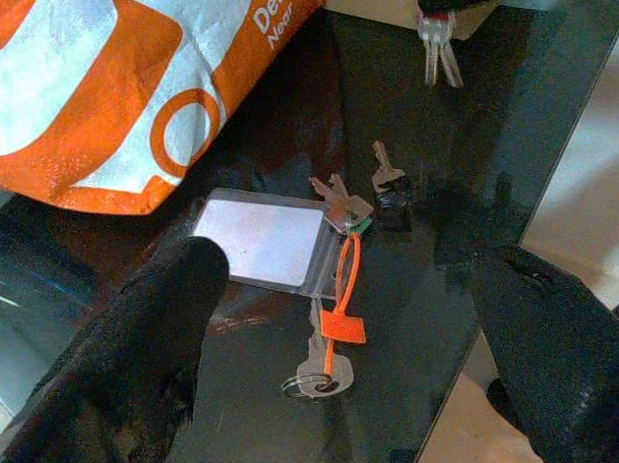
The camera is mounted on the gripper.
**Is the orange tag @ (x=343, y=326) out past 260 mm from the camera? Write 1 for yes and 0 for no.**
0

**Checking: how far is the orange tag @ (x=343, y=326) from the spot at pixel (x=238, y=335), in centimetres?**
6.2

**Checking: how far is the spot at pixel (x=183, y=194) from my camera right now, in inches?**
11.3

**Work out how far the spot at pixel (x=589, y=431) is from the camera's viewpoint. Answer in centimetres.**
6.0

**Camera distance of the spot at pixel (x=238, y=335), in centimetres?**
22.4

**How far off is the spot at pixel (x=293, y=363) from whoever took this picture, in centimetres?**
21.0

